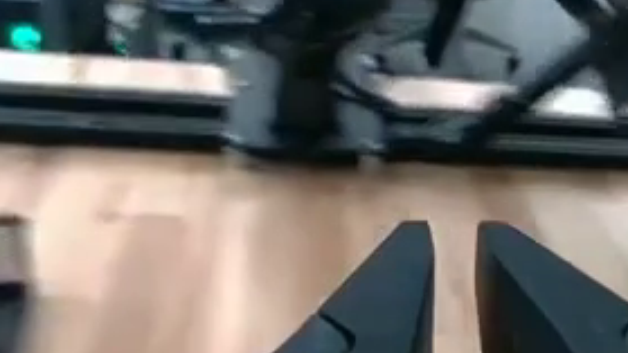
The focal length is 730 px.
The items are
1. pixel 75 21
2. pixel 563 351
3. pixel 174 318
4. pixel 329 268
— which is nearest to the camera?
pixel 563 351

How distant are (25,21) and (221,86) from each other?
4.428 ft

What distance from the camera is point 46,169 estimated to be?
1.848ft

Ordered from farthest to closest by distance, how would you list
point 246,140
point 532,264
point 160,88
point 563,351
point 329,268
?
point 160,88 → point 246,140 → point 329,268 → point 532,264 → point 563,351

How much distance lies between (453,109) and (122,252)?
1.010 feet

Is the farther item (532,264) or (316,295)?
(316,295)

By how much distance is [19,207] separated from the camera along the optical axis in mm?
519

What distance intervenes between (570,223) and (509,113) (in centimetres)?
10.7

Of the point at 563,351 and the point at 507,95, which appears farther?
the point at 507,95

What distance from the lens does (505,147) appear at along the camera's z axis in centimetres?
60.7

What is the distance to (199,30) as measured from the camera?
2.592 meters

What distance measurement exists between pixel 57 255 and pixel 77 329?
0.232ft

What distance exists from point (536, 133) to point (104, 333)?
397mm

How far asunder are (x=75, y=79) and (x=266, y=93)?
0.178 m

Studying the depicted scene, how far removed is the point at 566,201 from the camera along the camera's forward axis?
0.571 m

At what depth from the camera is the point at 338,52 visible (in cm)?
57.5

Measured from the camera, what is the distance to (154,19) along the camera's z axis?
8.582ft

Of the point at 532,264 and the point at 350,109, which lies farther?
the point at 350,109

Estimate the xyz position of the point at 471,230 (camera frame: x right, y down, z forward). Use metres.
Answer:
(0.116, 0.039, 0.529)

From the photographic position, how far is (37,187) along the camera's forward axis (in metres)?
0.542

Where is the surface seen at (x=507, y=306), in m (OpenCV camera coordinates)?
(0.023, 0.015, 0.084)

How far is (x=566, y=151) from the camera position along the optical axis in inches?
23.92

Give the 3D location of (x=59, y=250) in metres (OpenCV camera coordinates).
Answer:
(-0.158, 0.046, 0.482)
